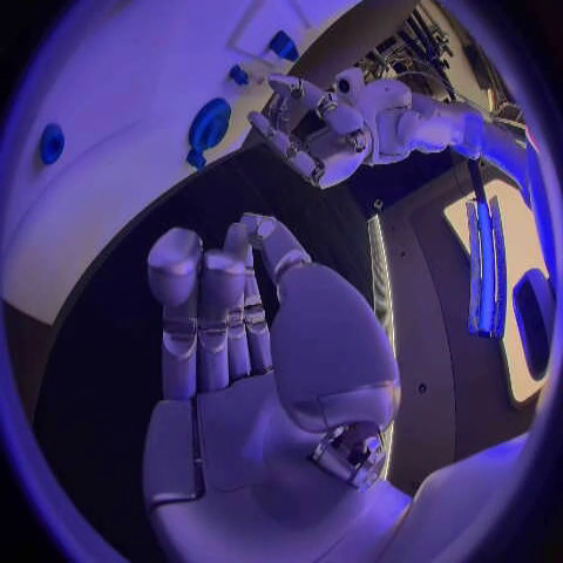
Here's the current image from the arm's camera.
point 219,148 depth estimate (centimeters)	22.4
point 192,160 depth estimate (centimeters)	16.3
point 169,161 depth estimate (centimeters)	13.6
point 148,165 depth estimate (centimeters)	11.0
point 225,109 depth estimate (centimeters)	13.4
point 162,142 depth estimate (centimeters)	10.6
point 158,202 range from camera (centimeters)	17.0
